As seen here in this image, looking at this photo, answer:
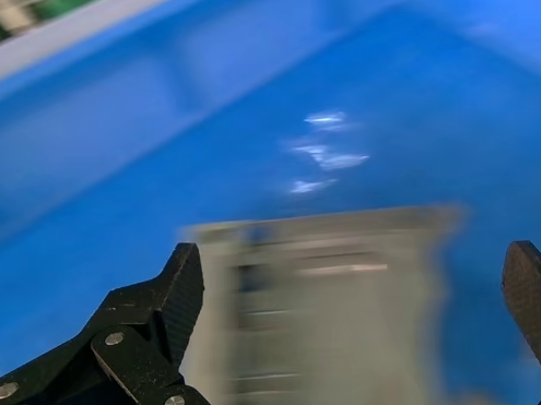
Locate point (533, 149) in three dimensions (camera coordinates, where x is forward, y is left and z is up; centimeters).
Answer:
(26.3, -15.3, 3.1)

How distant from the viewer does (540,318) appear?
123 mm

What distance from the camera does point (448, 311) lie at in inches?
8.45

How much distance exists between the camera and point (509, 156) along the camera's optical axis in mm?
263

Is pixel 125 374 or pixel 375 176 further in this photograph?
pixel 375 176

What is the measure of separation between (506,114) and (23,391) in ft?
0.929

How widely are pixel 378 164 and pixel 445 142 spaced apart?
43mm

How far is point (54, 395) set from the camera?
3.86 inches

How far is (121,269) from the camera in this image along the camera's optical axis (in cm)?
26.7

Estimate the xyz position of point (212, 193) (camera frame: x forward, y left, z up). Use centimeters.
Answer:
(28.8, 3.4, 0.5)

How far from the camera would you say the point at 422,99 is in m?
0.300

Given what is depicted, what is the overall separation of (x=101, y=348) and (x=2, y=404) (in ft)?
0.065

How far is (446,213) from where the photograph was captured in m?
0.248

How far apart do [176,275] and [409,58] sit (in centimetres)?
25.3

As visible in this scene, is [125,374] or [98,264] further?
[98,264]

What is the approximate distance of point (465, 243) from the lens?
235 mm

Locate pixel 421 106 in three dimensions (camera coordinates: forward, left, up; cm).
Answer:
(29.7, -9.6, 6.1)

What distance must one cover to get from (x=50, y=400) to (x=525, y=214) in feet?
0.755

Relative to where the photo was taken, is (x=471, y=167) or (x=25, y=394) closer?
(x=25, y=394)

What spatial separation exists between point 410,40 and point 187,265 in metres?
0.262

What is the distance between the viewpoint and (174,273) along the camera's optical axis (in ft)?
0.448
